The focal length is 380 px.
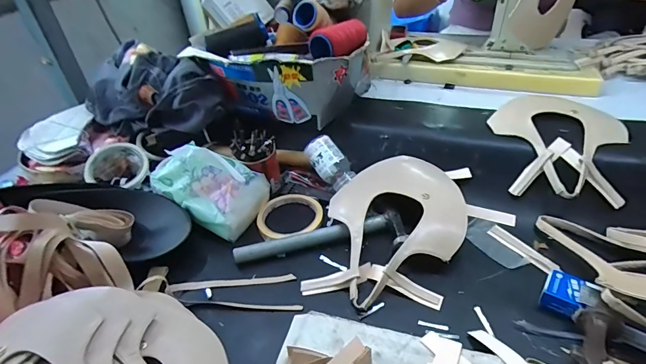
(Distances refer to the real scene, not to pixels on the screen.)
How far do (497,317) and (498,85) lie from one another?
1.431ft

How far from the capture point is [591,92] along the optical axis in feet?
2.065

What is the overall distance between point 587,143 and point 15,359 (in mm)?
689

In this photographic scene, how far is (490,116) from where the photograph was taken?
0.596m

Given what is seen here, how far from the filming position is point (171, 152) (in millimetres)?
529

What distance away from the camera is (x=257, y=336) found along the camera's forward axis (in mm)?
429

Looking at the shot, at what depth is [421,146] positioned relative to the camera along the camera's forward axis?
0.581m

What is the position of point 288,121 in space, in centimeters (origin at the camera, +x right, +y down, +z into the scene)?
(-5.7, -9.9, 63.2)

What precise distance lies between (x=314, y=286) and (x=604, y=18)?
2.070 metres

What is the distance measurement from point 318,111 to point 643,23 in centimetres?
190.8

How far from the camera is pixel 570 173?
1.632ft

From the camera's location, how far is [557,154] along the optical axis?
0.514 meters

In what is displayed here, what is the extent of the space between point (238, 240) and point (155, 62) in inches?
14.21

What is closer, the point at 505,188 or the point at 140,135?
the point at 505,188

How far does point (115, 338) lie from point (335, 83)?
16.88 inches

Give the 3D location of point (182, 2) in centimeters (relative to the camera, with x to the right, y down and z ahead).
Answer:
(-73.4, -93.6, 200.0)

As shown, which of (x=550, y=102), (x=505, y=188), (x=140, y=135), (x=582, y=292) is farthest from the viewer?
(x=140, y=135)

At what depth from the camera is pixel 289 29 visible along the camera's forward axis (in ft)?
2.040

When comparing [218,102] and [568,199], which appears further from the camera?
[218,102]

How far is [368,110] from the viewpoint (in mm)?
664

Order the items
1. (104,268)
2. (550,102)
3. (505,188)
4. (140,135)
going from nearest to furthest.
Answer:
1. (104,268)
2. (505,188)
3. (550,102)
4. (140,135)

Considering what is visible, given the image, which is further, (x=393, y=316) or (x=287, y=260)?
(x=287, y=260)

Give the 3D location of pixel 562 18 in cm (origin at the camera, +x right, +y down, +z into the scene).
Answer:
(44.7, -30.4, 71.4)
